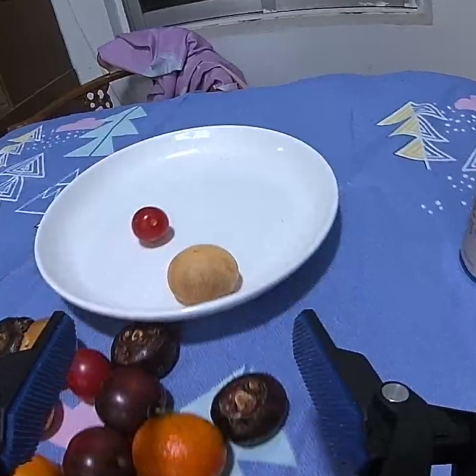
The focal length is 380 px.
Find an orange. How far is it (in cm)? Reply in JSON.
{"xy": [178, 451], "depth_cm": 14.9}
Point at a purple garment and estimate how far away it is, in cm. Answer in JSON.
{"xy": [181, 62], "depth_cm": 103.8}
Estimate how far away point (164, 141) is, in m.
0.418
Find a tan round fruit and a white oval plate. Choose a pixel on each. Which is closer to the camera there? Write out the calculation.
Tan round fruit: at (202, 272), depth ≈ 23.9 cm
White oval plate: at (250, 191), depth ≈ 34.9 cm
Compare the depths: 23.9 < 34.9
Answer: tan round fruit
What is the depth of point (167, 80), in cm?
108.4
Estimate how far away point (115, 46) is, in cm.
112.0
